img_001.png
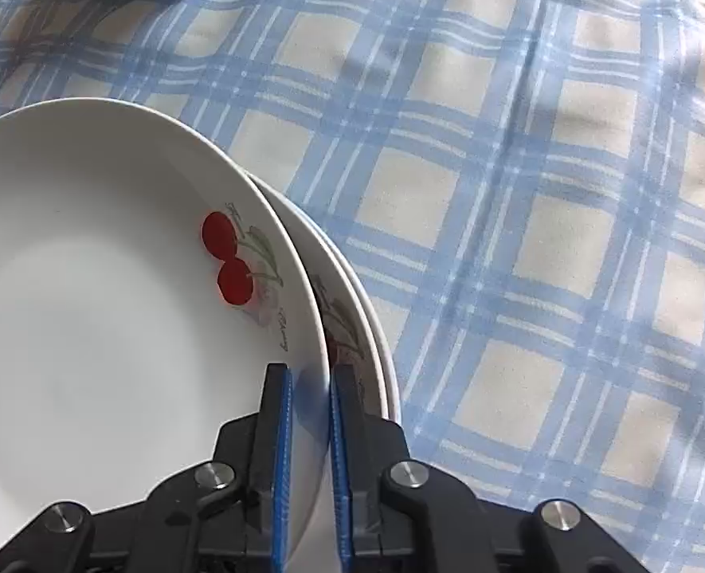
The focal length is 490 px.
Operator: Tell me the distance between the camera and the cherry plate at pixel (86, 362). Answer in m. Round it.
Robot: 0.15 meters.
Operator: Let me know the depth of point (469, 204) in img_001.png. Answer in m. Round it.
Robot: 0.16 meters.
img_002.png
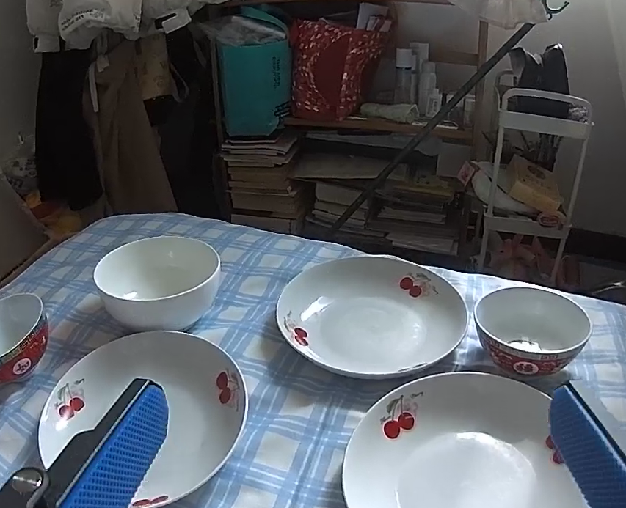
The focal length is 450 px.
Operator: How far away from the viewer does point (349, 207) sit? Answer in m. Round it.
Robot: 1.12 meters.
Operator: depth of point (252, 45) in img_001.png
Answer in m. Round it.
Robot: 0.19 meters.
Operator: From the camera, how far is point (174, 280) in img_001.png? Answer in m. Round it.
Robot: 0.15 meters.
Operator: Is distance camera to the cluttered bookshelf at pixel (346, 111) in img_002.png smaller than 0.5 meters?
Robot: No.
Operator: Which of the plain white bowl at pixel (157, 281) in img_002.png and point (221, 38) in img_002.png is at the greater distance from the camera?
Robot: Point (221, 38) in img_002.png.
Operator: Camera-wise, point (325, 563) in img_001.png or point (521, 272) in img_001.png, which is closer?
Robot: Point (325, 563) in img_001.png.
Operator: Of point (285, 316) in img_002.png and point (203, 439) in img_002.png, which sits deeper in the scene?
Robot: Point (285, 316) in img_002.png.
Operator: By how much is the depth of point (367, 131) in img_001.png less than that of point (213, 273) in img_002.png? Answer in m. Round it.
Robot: 0.30 meters.
